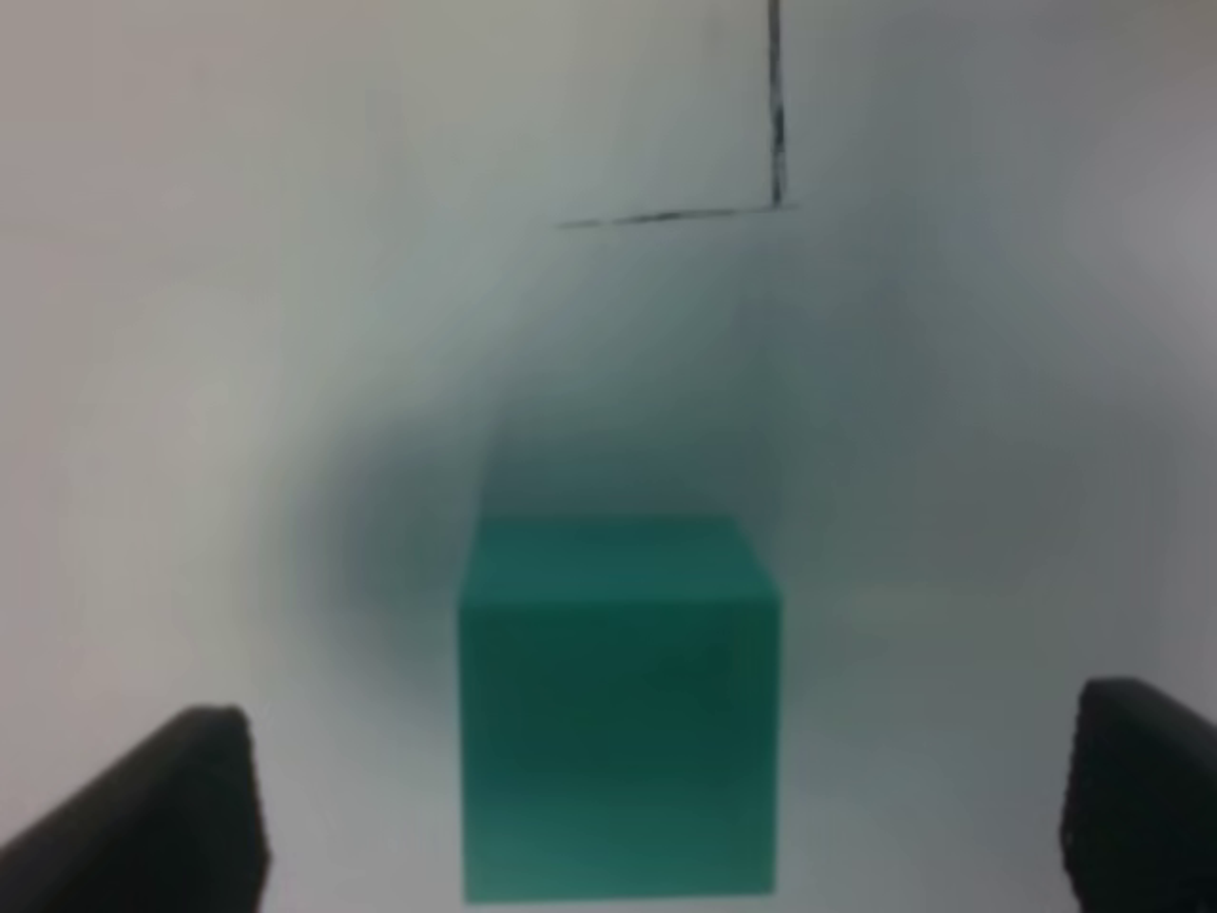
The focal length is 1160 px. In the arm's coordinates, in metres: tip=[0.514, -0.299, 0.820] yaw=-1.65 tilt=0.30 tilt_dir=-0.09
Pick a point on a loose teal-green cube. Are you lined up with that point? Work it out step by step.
Loose teal-green cube: pixel (617, 704)
Where the gripper would land: (627, 692)
Gap right in the image ≈ -0.001 m
Gap up in the image ≈ -0.002 m
Image right, in the arm's axes = (cos(yaw), sin(yaw)) = (cos(-1.65), sin(-1.65)) = (-0.079, -0.997)
Image up, in the arm's axes = (-sin(yaw), cos(yaw)) = (0.997, -0.079)
Move = gap right × image right + gap up × image up = -0.001 × (-0.079, -0.997) + (-0.002) × (0.997, -0.079) = (-0.002, 0.001) m
Goal = tip + move = (0.514, -0.299) + (-0.002, 0.001) = (0.512, -0.298) m
Length of the move = √((-0.002)² + 0.001²) = 0.002 m
Lined up (within 0.02 m)? 0.002 < 0.02, so yes
